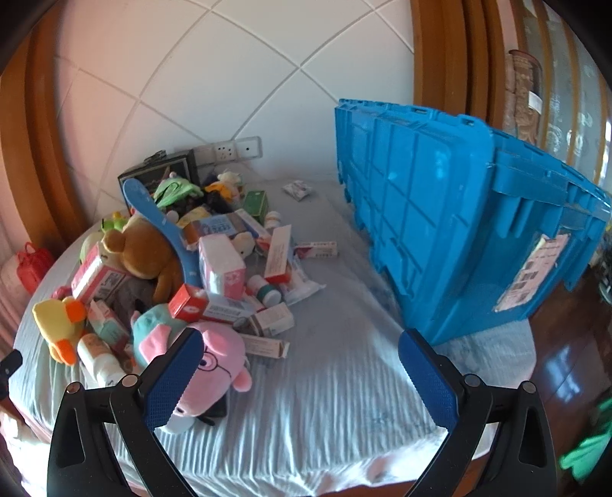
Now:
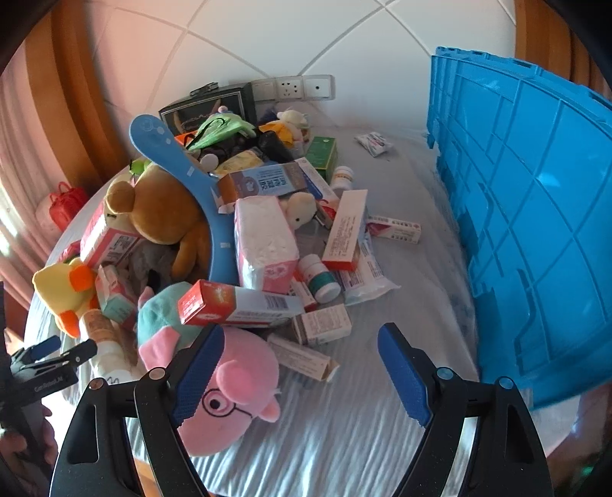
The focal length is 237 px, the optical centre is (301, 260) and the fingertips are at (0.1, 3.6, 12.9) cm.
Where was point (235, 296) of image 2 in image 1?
[207, 294]
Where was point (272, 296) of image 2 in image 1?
[231, 300]
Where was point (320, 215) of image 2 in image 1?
[258, 248]
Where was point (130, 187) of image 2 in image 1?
[120, 232]
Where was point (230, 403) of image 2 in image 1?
[213, 361]
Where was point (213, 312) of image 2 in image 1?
[194, 305]
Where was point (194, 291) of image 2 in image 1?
[180, 292]
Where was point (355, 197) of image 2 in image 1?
[282, 231]
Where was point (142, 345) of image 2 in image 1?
[142, 341]
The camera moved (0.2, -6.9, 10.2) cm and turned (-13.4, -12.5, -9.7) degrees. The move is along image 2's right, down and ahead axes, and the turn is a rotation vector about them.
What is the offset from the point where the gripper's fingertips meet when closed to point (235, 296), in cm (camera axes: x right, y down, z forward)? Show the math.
Same point in image 1: (207, 294)
Lens distortion: small
With the camera's turn undone = (207, 294) rotated by (13.4, 12.5, 9.7) degrees = (263, 227)
Shift in y = 227 - 296 = -69 px
Pixels from centre = 227 - 260 = -33 px
Depth = (focal length * move down - pixels from centre * move ahead) / shift = (237 * (-6.9) - (-33) * 10.2) / (-69) = (-1635.3 - (-336.6)) / (-69) = -1298.7 / (-69) = 18.8 cm
Right of the camera ~ -5.4 cm
Down from the camera ~ 2.9 cm
Offset = (right, down, depth) - fingertips = (-5.4, 2.9, 18.8) - (0.1, 3.6, 12.9) = (-5.5, -0.7, 5.9) cm
Between the fingers? no
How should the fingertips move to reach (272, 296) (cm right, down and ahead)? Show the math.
Same point in image 1: (231, 300)
Lens distortion: small
With the camera's turn undone = (231, 300) rotated by (13.4, 12.5, 9.7) degrees = (284, 236)
Shift in y = 236 - 296 = -60 px
Pixels from centre = 236 - 260 = -24 px
Depth = (focal length * move down - pixels from centre * move ahead) / shift = (237 * (-6.9) - (-24) * 10.2) / (-60) = (-1635.3 - (-244.8)) / (-60) = -1390.5 / (-60) = 23.2 cm
Right of the camera = (x - centre x) * depth / focal length = (272 - 301) * 23.2 / 237 = -2.8 cm
Down from the camera = (y - centre y) * depth / focal length = (296 - 260) * 23.2 / 237 = 3.5 cm
Offset = (right, down, depth) - fingertips = (-2.8, 3.5, 23.2) - (0.1, 3.6, 12.9) = (-2.9, -0.1, 10.3) cm
Between the fingers? no
